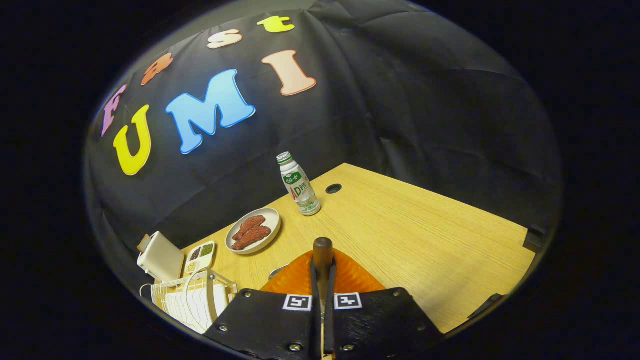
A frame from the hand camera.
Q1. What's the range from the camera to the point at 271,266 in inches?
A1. 12.3 inches

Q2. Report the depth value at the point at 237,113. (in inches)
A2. 20.1 inches

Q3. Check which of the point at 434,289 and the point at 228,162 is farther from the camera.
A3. the point at 228,162

